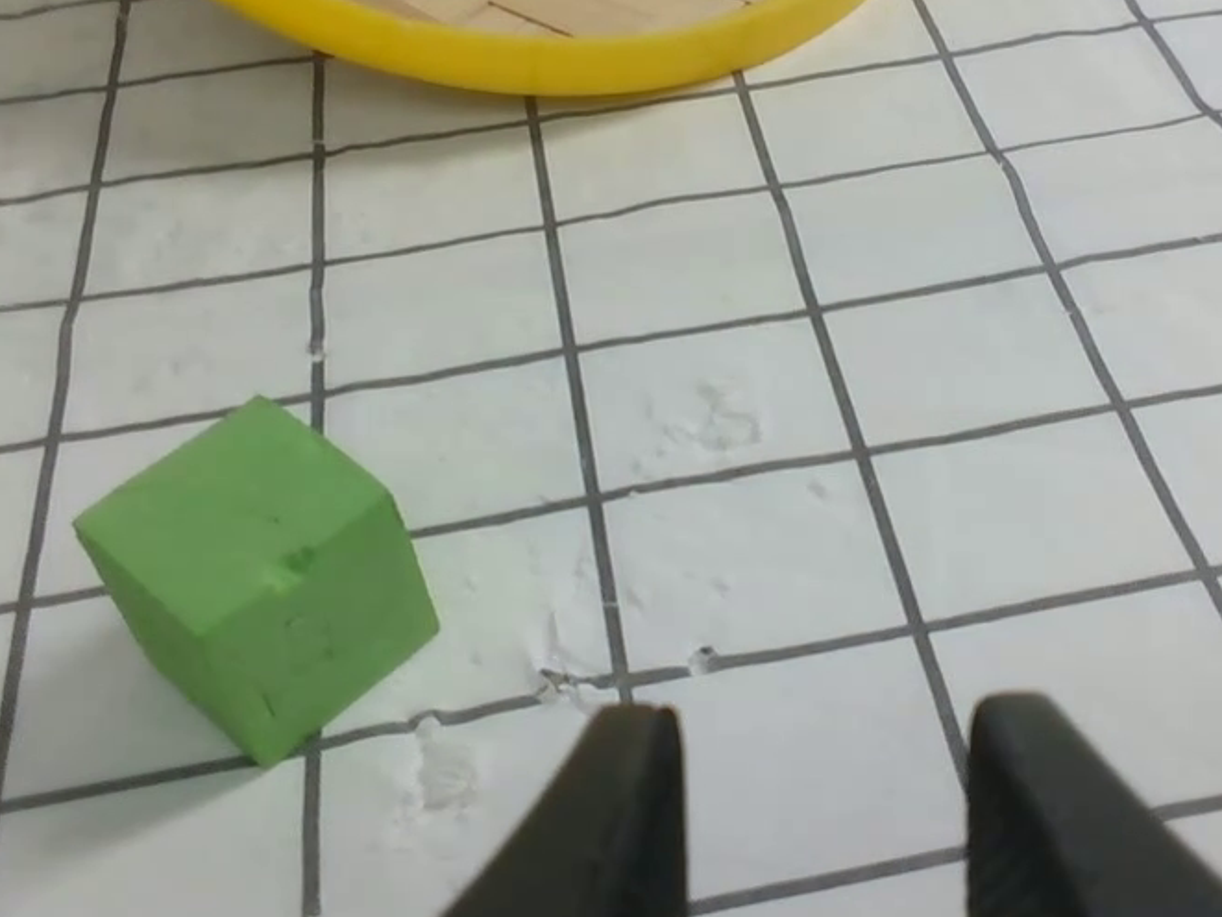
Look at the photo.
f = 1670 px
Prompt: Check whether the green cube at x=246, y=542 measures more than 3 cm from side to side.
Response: yep

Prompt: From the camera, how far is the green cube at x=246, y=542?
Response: roughly 24.4 cm

